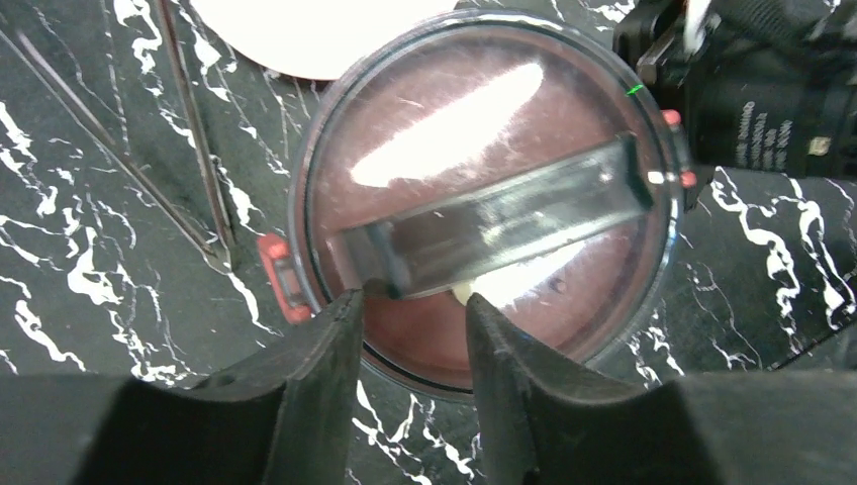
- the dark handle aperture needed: 2.5 cm
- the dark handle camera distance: 13.6 cm
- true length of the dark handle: 9.8 cm
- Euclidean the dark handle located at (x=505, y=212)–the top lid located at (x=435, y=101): 5.2 cm
